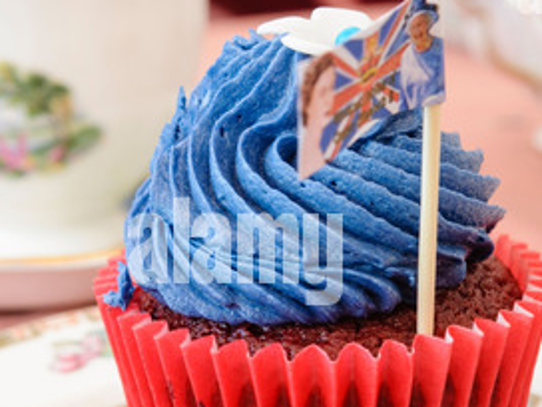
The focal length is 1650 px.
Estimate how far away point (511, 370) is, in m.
0.256
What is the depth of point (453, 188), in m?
0.257
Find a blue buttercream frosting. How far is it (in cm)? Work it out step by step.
Pixel: (291, 222)
Endpoints: (136, 194), (495, 222)
Apparent size = sqrt((495 - 136)^2 + (222 - 194)^2) = 360 px
True size ≈ 5.5 cm
Distance from the camera = focal length * true size / apparent size = 1650 * 5.5 / 360 = 25.2 cm
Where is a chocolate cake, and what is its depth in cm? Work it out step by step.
Pixel: (367, 330)
Endpoints: (144, 310), (519, 298)
Apparent size = sqrt((519 - 144)^2 + (310 - 298)^2) = 375 px
True size ≈ 5.8 cm
Distance from the camera = focal length * true size / apparent size = 1650 * 5.8 / 375 = 25.5 cm
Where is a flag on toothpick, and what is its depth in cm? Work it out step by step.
Pixel: (373, 96)
Endpoints: (369, 24), (421, 332)
Apparent size = sqrt((421 - 369)^2 + (332 - 24)^2) = 312 px
True size ≈ 4.4 cm
Distance from the camera = focal length * true size / apparent size = 1650 * 4.4 / 312 = 23.3 cm
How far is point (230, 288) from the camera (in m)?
0.249
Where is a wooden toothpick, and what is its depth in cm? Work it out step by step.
Pixel: (429, 220)
Endpoints: (425, 334), (433, 104)
Apparent size = sqrt((433 - 425)^2 + (334 - 104)^2) = 230 px
True size ≈ 3.4 cm
Distance from the camera = focal length * true size / apparent size = 1650 * 3.4 / 230 = 24.4 cm
